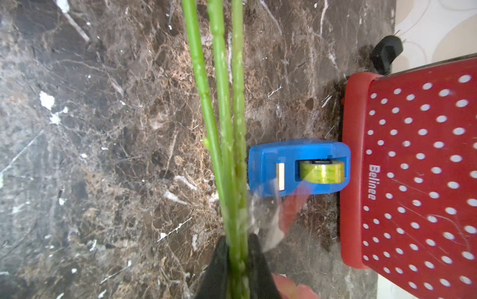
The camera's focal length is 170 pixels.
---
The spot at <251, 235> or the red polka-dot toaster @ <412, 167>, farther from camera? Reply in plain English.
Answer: Between the red polka-dot toaster @ <412, 167> and the spot at <251, 235>, the one that lies farther from the camera is the red polka-dot toaster @ <412, 167>.
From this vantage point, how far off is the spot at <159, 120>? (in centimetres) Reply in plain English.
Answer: The distance from the camera to the spot at <159, 120> is 14.9 cm.
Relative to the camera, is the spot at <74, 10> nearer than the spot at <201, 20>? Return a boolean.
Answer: true
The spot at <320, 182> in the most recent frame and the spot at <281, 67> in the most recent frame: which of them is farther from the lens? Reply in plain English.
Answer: For the spot at <320, 182> in the most recent frame versus the spot at <281, 67> in the most recent frame, the deeper object is the spot at <281, 67> in the most recent frame.
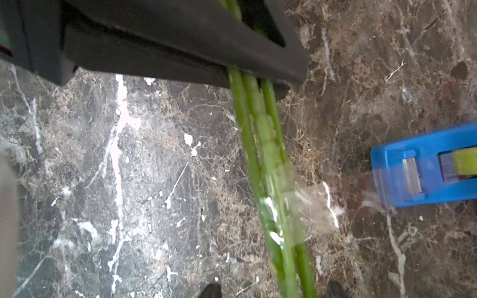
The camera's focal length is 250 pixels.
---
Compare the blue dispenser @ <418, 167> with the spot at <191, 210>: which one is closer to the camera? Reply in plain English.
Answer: Between the spot at <191, 210> and the blue dispenser @ <418, 167>, the nearer to the camera turns out to be the blue dispenser @ <418, 167>.
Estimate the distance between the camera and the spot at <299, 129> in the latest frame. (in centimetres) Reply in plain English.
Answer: The depth of the spot at <299, 129> in the latest frame is 22.6 cm.
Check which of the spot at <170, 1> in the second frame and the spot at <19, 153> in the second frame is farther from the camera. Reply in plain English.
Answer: Checking the spot at <170, 1> in the second frame against the spot at <19, 153> in the second frame, the farther from the camera turns out to be the spot at <19, 153> in the second frame.
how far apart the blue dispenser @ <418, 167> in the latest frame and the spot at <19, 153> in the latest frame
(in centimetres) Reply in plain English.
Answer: The straight-line distance between the blue dispenser @ <418, 167> in the latest frame and the spot at <19, 153> in the latest frame is 34.4 cm.
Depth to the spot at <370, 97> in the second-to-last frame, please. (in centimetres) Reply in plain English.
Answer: The depth of the spot at <370, 97> in the second-to-last frame is 22.0 cm.
